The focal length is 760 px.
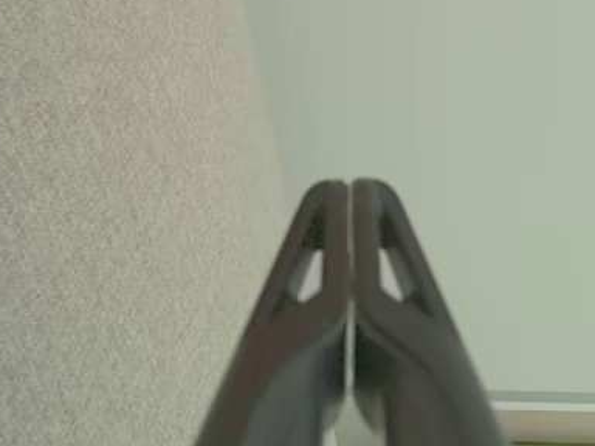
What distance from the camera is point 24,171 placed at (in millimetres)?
208

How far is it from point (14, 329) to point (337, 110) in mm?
655

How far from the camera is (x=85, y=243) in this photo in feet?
0.784

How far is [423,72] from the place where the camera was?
78.2 cm

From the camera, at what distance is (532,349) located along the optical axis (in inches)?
39.65

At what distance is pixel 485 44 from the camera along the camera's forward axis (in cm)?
74.8

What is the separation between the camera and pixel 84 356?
24.0 cm

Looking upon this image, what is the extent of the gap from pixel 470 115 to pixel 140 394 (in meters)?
0.607

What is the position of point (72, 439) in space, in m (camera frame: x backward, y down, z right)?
(-0.237, 0.066, -0.069)

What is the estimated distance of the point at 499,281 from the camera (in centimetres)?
94.5

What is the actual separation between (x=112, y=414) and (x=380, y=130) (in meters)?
0.624

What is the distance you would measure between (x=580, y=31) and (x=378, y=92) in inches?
8.41

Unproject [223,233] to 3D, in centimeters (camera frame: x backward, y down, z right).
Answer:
(-35.9, 0.4, -3.4)

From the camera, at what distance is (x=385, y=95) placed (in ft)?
2.653

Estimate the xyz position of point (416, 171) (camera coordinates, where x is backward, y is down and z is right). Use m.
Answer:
(-0.863, -0.060, 0.136)

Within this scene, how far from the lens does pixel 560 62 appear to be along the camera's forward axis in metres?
0.747
